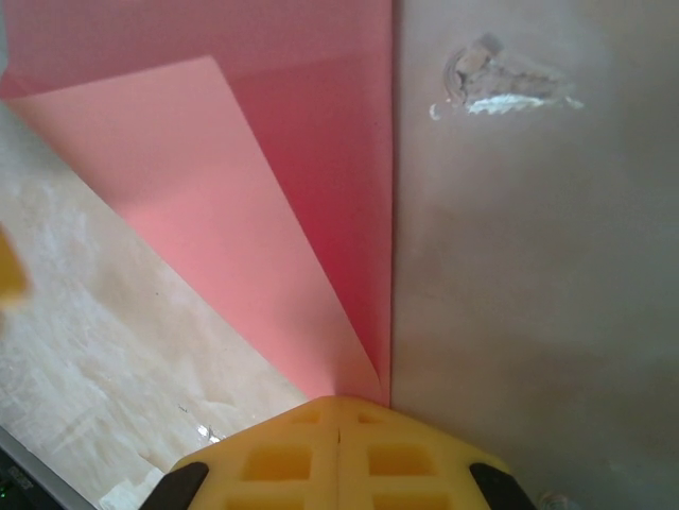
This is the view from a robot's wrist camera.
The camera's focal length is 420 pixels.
The distance between the lens and the sheet @ (265, 213) is 84 millimeters.
In this photo, of the surface at (372, 288) and the surface at (30, 370), the more distant one is the surface at (30, 370).
The camera sees the surface at (483, 360) at a depth of 68 millimeters.
The z-distance from the camera to the surface at (574, 486) is 67 millimeters.
